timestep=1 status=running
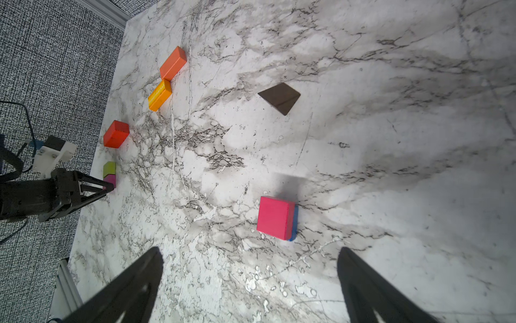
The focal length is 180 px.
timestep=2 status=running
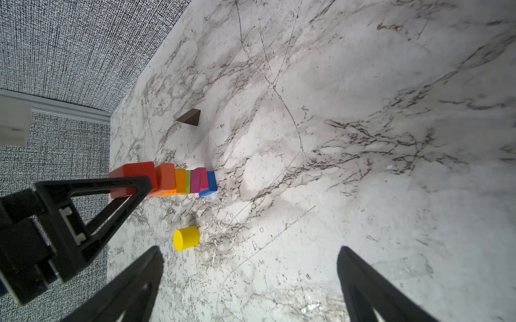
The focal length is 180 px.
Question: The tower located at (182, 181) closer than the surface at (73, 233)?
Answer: no

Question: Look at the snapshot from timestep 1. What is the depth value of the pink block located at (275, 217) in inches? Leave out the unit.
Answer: 6.3

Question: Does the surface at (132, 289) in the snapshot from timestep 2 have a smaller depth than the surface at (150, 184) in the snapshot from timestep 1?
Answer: yes

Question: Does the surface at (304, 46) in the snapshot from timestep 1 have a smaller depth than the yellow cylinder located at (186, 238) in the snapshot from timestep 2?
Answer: yes

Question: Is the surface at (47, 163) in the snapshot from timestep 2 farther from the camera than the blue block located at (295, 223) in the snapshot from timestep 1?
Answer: yes

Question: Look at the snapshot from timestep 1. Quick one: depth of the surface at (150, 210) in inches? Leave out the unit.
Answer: 12.8

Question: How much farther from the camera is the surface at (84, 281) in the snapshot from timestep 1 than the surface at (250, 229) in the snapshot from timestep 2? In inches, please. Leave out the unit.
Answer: 8.2

